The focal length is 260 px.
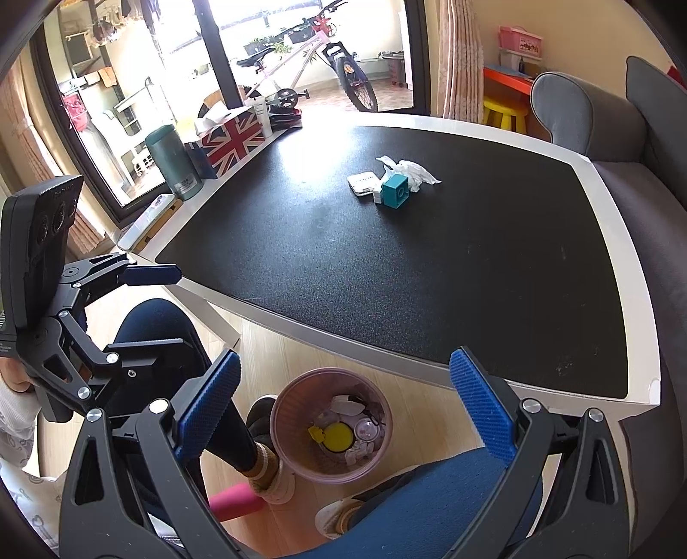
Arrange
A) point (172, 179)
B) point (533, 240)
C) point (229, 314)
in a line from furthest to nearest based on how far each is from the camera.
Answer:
point (229, 314) → point (172, 179) → point (533, 240)

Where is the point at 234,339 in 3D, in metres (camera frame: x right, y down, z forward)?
(-0.337, 0.188, 0.756)

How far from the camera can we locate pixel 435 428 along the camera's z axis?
52.9 cm

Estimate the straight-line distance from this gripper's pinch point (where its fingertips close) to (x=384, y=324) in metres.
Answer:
0.10

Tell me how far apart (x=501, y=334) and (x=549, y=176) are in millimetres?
332

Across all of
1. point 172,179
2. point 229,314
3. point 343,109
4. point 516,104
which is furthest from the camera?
point 343,109

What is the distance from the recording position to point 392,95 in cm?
190.3

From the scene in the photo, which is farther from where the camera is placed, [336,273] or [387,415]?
[387,415]

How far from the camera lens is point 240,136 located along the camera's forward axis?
0.47 metres

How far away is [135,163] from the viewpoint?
6.336 ft

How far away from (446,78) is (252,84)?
1156 millimetres

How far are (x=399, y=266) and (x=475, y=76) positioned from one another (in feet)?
4.48

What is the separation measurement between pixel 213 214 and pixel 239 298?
19.6 centimetres

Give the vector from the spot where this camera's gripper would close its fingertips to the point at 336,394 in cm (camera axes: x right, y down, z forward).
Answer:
(-1.5, 22.2, 42.2)

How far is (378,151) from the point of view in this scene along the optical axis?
415mm

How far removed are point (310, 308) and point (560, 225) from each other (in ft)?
1.10

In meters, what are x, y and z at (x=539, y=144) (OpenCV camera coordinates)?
(0.419, -0.286, 0.393)

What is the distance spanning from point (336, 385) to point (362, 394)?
0.224 ft

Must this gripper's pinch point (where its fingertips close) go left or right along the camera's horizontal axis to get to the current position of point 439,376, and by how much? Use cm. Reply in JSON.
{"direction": "right", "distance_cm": 8.0}

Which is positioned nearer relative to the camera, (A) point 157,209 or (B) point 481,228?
(B) point 481,228

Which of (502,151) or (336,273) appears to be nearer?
(336,273)

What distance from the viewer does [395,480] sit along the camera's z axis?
43.4 centimetres

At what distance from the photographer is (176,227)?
1.282 feet

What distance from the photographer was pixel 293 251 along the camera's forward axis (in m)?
0.30

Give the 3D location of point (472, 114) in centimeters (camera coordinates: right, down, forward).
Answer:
(70.3, -89.5, 111.1)

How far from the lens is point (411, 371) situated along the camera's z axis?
0.701 feet

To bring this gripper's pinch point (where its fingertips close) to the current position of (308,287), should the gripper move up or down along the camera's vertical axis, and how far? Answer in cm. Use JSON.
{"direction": "up", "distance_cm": 2.8}
